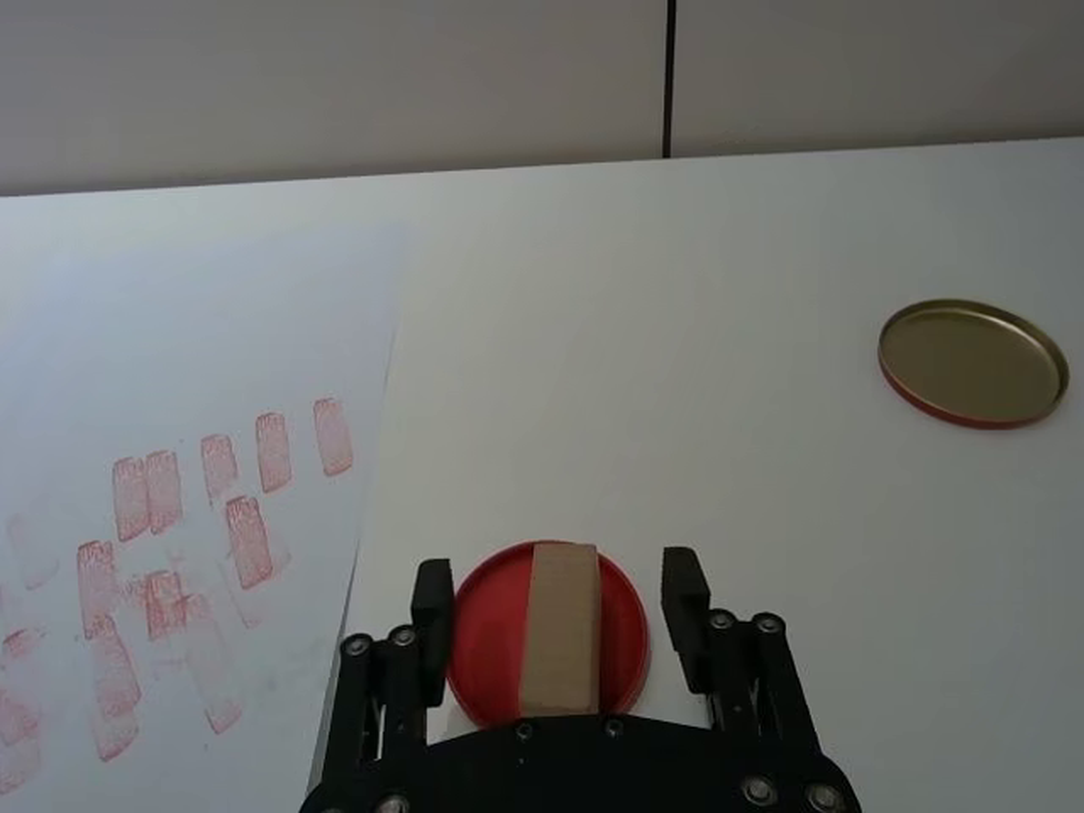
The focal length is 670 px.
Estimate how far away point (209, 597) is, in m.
0.248
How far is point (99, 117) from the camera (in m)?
0.389
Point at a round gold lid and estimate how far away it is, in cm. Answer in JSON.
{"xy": [971, 363], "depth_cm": 27.7}
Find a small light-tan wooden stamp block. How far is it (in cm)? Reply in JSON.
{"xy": [558, 629], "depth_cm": 18.4}
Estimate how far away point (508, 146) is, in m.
0.388
